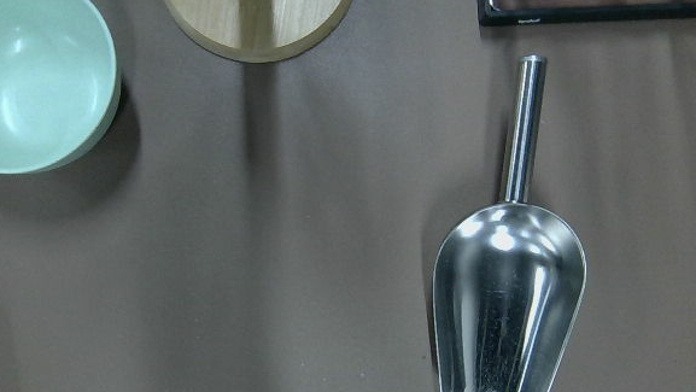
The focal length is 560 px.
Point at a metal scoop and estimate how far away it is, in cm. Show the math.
Pixel: (509, 274)
Edge pixels: (463, 221), (584, 258)
Size in the image = sqrt((584 - 463)^2 + (258 - 221)^2) = 127 px
Physical size ≈ 7.9 cm
Depth = focal length * physical size / size in the image = 560 * 7.9 / 127 = 34.8 cm
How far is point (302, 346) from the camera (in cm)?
39.7
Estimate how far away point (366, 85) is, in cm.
40.7
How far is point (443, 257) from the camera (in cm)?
36.3
